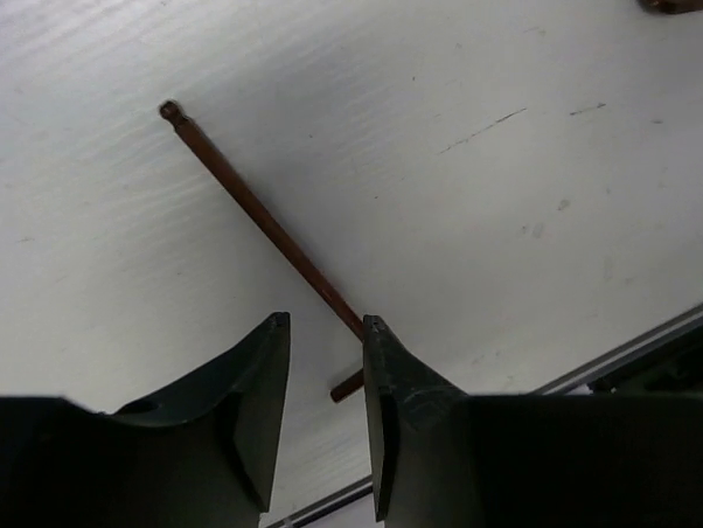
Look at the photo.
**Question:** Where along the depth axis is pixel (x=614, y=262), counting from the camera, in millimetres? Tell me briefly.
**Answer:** Pixel (x=614, y=262) has a depth from the camera of 229 millimetres.

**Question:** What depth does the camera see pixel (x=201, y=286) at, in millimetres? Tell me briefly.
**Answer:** The camera is separated from pixel (x=201, y=286) by 176 millimetres.

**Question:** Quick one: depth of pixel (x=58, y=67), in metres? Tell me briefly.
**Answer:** In camera coordinates, pixel (x=58, y=67) has a depth of 0.133 metres.

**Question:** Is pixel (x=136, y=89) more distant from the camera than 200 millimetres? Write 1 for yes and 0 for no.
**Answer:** 0

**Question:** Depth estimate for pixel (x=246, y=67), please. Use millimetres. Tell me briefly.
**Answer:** The range from the camera to pixel (x=246, y=67) is 147 millimetres.

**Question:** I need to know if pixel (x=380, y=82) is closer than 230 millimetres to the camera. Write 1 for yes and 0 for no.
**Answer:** 1

